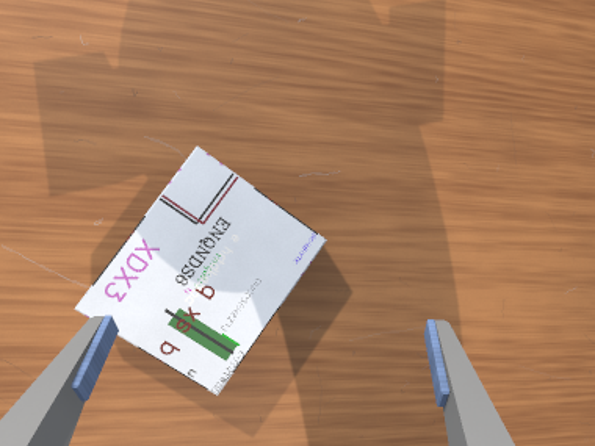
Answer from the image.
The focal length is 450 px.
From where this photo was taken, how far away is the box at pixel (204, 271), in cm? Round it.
About 19 cm.

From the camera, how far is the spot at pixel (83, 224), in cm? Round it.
About 20 cm.

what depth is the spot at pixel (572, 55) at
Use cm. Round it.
About 24 cm.

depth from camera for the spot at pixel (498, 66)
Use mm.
About 231 mm.

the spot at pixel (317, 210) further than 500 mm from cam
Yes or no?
No.

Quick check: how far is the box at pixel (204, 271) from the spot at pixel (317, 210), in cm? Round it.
About 6 cm.

